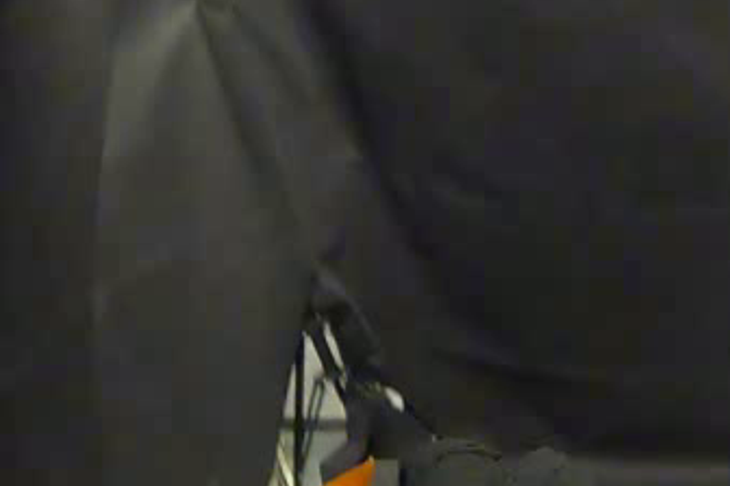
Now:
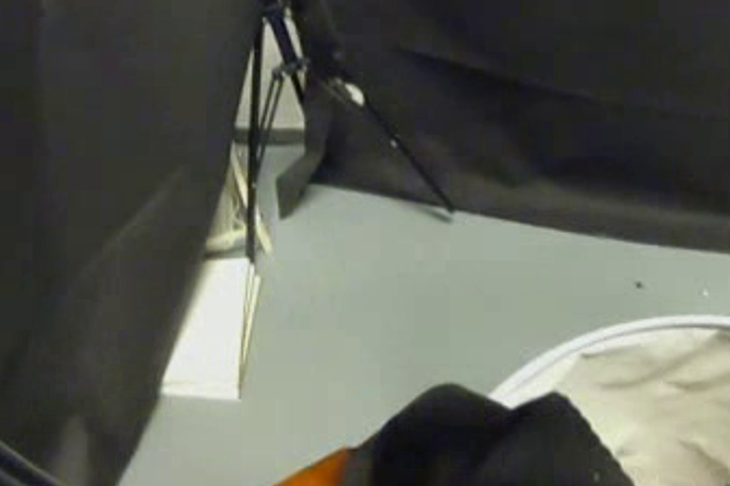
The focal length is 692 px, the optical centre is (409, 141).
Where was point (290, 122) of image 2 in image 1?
[332, 414]
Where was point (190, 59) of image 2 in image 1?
[238, 375]
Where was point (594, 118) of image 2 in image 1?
[627, 397]
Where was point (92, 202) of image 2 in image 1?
out of view
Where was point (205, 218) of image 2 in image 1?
out of view
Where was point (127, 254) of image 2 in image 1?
out of view
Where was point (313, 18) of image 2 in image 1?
[351, 330]
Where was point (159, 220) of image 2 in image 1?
out of view
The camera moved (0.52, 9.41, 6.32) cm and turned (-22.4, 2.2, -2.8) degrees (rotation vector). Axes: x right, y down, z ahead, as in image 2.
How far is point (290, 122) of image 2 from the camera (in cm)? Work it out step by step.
Same point in image 1: (332, 414)
Lens distortion: too large to triangulate
Estimated depth ≈ 103.4 cm
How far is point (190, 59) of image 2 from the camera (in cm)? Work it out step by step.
Same point in image 1: (238, 375)
Lens distortion: too large to triangulate
Estimated depth ≈ 83.6 cm
